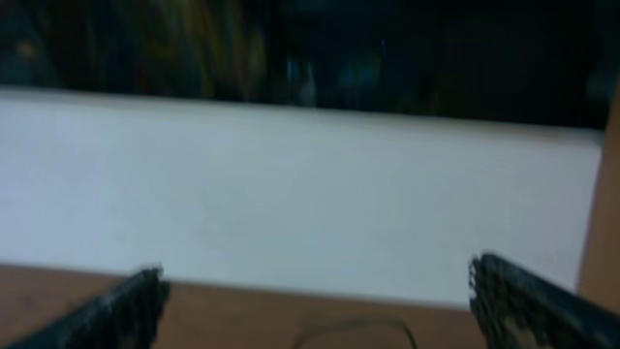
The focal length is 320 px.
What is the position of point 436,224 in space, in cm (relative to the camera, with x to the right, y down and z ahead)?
(25.6, 10.2, 62.2)

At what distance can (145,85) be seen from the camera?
0.589 metres

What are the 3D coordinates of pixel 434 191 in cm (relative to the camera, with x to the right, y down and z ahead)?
(24.6, 3.5, 60.7)

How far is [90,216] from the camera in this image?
0.653 m

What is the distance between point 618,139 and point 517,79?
19.8cm

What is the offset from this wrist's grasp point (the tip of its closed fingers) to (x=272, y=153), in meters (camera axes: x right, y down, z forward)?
(-0.066, -0.072, 0.512)

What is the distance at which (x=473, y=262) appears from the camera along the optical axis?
0.636 metres

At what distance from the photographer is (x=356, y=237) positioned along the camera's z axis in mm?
636

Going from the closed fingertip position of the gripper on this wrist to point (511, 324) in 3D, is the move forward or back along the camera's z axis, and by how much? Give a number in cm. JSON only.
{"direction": "back", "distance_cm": 2.7}

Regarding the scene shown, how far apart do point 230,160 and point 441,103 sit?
16.41 inches

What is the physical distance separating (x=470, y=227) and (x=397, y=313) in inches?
8.78

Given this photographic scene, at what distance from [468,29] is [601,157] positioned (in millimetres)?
342

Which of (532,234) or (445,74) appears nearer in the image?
(445,74)

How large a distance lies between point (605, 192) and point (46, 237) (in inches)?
44.16

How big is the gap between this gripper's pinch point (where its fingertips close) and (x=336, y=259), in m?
0.575

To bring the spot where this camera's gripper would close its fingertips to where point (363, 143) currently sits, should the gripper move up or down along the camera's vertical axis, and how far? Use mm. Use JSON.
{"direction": "up", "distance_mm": 90}

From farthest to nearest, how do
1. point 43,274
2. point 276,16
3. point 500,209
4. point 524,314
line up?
point 43,274
point 500,209
point 276,16
point 524,314

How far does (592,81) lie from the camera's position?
564 mm

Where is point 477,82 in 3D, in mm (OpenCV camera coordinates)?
(315, -167, 579)

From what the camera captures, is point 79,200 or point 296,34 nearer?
point 296,34

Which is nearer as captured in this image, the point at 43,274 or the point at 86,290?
the point at 86,290

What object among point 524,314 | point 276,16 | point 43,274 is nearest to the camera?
point 524,314

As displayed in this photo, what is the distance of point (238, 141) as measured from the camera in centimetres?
60.4

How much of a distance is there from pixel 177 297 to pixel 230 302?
0.107 m

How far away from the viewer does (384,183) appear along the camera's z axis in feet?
1.997

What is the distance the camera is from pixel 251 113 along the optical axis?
592 millimetres

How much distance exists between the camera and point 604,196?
0.579m
